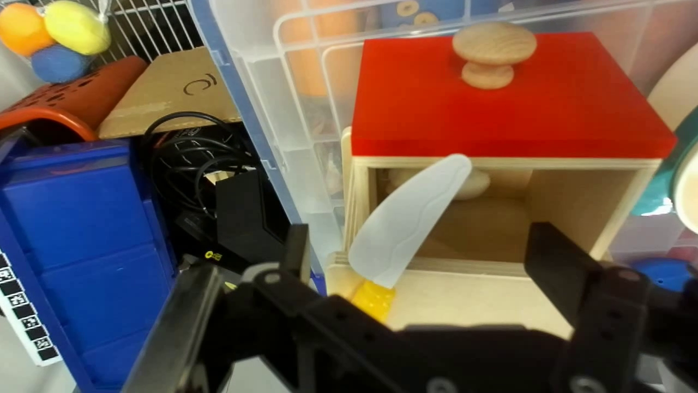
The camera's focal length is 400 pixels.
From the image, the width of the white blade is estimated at two centimetres.
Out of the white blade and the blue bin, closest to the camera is the white blade.
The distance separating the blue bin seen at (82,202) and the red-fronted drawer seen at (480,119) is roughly forty-two centimetres.
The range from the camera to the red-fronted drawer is sixteen centimetres.
